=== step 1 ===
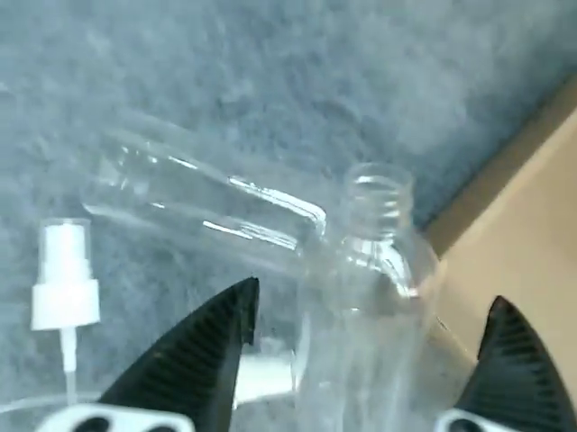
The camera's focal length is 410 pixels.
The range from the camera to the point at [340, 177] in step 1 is 7.0 in.
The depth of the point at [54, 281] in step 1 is 6.1 in.
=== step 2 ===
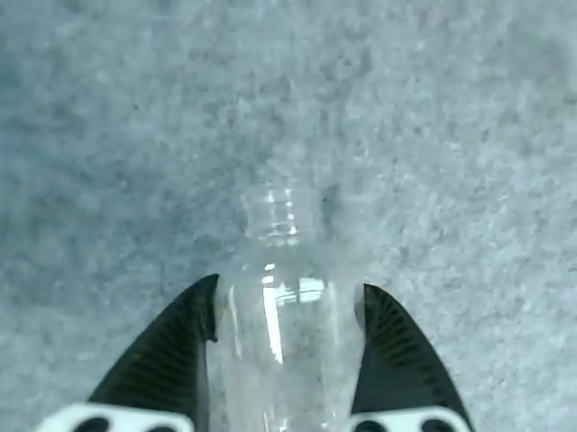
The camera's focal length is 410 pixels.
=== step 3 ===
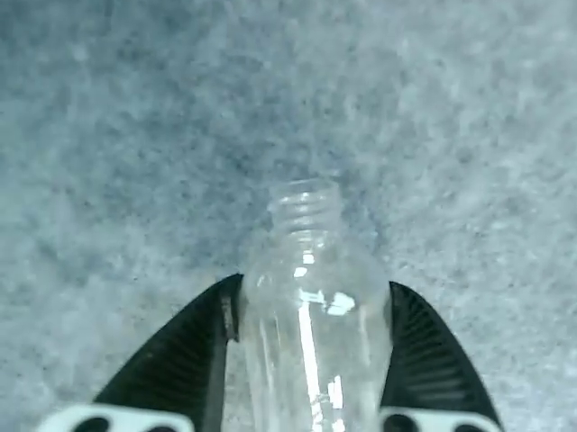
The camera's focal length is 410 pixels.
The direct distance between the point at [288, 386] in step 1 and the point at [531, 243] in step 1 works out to 4.9 in.
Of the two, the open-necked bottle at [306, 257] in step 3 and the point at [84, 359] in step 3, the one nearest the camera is the open-necked bottle at [306, 257] in step 3.
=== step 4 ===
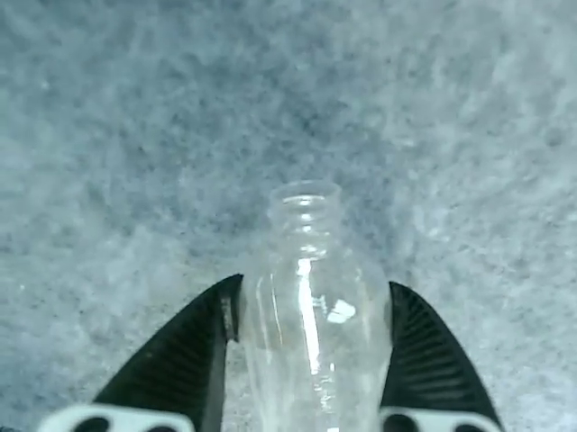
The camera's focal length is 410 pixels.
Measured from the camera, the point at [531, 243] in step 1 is 7.2 in away.
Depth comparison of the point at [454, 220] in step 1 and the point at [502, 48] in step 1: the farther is the point at [502, 48] in step 1.
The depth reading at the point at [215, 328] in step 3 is 4.1 in.
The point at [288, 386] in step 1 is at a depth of 6.8 in.
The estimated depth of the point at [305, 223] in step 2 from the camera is 4.8 in.
